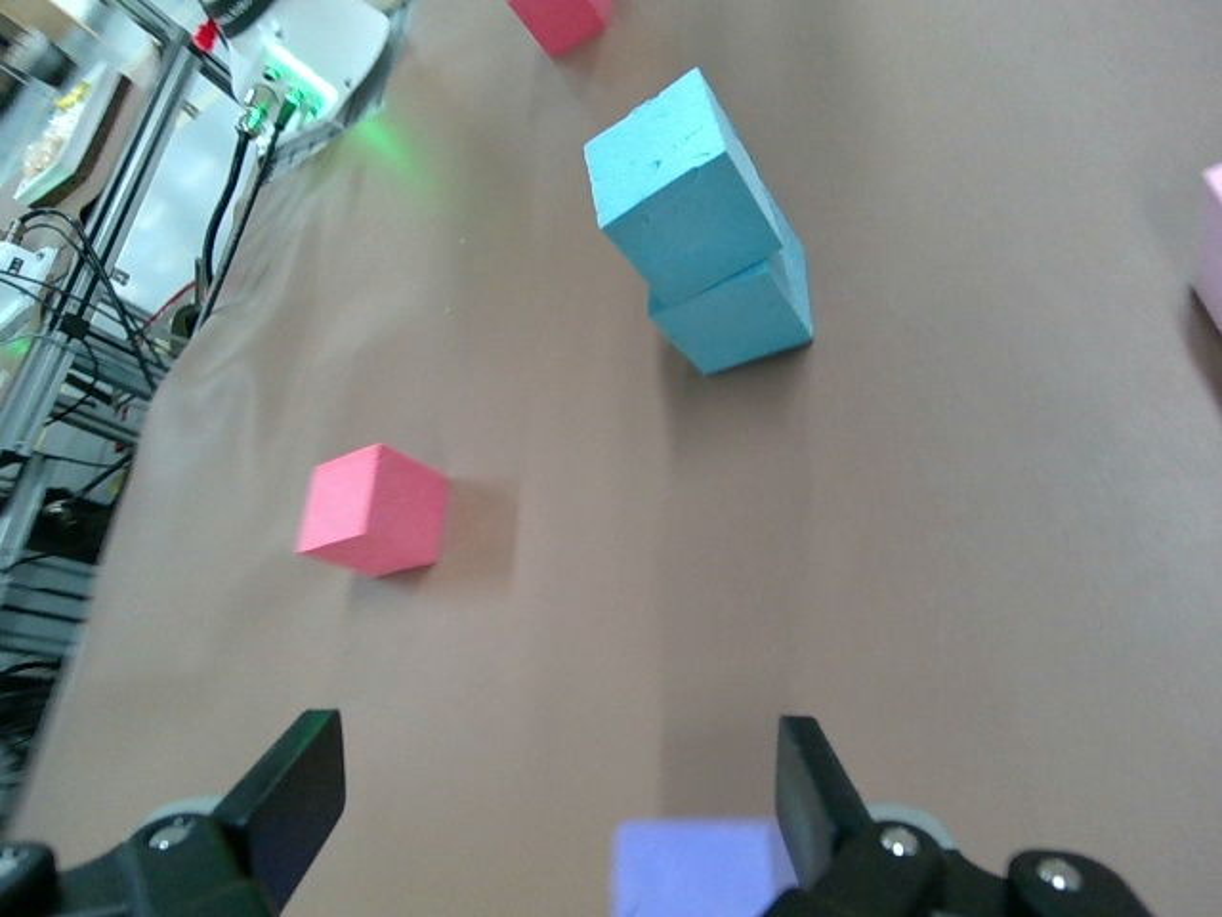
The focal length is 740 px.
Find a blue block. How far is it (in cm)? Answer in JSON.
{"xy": [680, 195], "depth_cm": 29.5}
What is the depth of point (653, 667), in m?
0.35
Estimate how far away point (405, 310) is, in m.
0.58
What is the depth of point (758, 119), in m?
0.45
